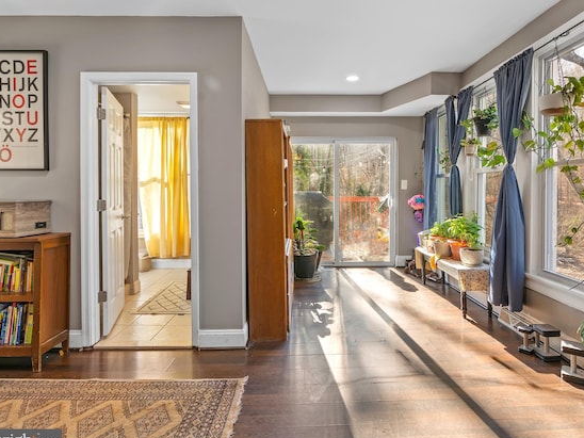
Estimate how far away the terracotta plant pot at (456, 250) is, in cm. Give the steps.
Edges: (458, 240), (458, 260)
Actual span ~ 22.3 cm
Span in the image = 260 - 240 = 20 px
Focal length ~ 420 px
Distance from the camera = focal length * actual span / span in the image = 420 * 22.3 / 20 = 468.3 cm
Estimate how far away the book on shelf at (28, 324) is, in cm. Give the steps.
Edges: (31, 303), (28, 344)
Actual span ~ 26.8 cm
Span in the image = sqrt((31 - 28)**2 + (344 - 303)**2) = 41 px
Distance from the camera = focal length * actual span / span in the image = 420 * 26.8 / 41 = 274.5 cm
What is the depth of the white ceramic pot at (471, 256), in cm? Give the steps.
Edges: (459, 256), (482, 256)
Actual span ~ 22.7 cm
Span in the image = 482 - 459 = 23 px
Distance from the camera = focal length * actual span / span in the image = 420 * 22.7 / 23 = 414.5 cm
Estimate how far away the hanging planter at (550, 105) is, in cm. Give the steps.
Edges: (539, 104), (565, 104)
Actual span ~ 17.9 cm
Span in the image = 565 - 539 = 26 px
Distance from the camera = focal length * actual span / span in the image = 420 * 17.9 / 26 = 289.2 cm
